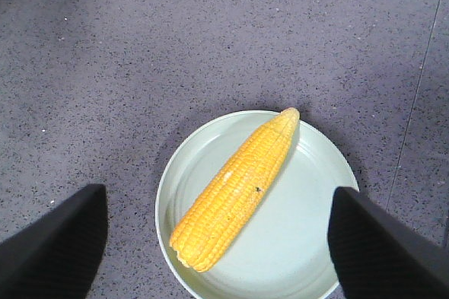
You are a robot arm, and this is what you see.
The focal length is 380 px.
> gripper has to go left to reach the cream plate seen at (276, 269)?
no
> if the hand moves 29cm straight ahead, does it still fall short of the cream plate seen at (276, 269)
no
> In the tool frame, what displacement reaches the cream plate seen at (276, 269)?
Shift 5.3cm right, 18.8cm down and 17.8cm forward.
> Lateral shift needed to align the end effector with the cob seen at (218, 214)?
Probably 0.1cm left.
